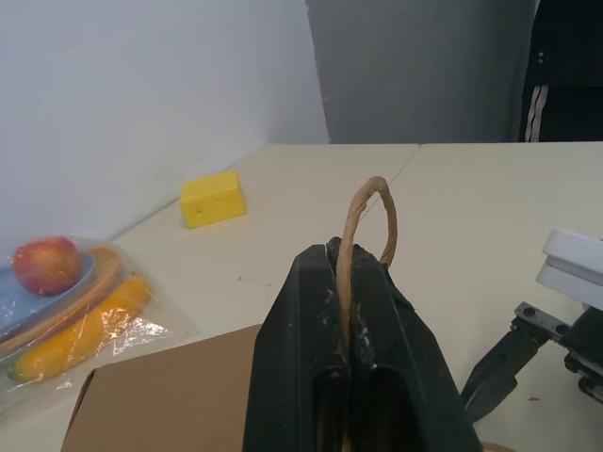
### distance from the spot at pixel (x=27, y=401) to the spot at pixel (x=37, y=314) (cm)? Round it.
8 cm

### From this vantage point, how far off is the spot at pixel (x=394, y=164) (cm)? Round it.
65 cm

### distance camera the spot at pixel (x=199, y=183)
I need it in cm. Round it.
65 cm

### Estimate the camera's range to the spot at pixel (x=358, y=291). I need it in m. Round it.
0.07 m

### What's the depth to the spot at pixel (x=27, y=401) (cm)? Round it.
35 cm

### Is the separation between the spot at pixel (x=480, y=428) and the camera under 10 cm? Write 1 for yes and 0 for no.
0

